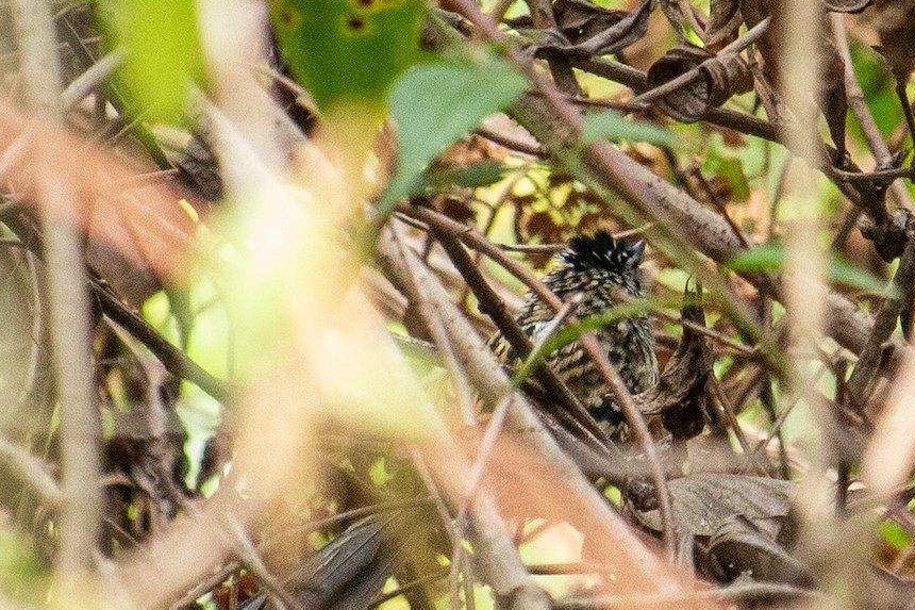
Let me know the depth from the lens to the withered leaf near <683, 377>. 38.2 in
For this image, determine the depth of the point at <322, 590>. 35.1 in
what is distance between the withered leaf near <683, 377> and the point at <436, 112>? 15.8 in
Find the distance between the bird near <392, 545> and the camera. 36.0 in
